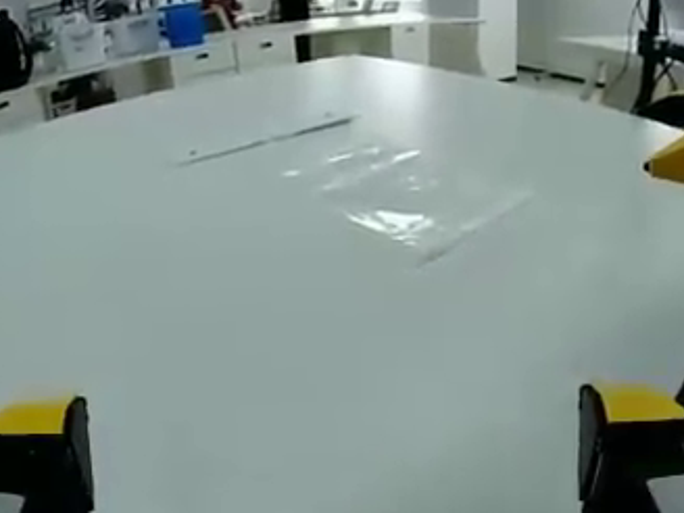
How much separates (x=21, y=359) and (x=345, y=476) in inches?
9.53

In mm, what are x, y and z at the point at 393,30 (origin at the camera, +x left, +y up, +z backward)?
(-407, 1723, -3065)

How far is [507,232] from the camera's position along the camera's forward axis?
38.1 cm

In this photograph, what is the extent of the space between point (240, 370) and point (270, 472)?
0.077 meters

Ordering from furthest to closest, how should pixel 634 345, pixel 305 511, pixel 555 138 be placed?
pixel 555 138
pixel 634 345
pixel 305 511

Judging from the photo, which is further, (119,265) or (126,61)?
(126,61)

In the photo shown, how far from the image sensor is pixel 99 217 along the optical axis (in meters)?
0.444

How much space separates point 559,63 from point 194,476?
17.580 ft

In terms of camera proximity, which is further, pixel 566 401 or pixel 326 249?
pixel 326 249

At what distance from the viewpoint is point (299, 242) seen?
1.266ft

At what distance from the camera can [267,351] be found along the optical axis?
276 millimetres

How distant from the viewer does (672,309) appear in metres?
0.265

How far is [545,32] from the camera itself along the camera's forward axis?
4.285 m

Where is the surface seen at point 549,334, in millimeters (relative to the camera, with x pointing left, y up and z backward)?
(-137, -56, -269)

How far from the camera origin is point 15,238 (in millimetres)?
408

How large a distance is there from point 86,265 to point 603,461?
16.16 inches

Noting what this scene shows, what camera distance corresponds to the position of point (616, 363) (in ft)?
0.777

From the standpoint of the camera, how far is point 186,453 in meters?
0.209

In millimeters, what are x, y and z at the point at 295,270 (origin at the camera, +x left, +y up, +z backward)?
(37, -11, -353)

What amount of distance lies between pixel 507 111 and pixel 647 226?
1.358 ft

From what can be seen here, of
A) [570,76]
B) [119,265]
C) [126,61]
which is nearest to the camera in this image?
[119,265]

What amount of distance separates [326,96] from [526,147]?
0.454 metres

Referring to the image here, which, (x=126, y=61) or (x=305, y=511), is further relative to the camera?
(x=126, y=61)
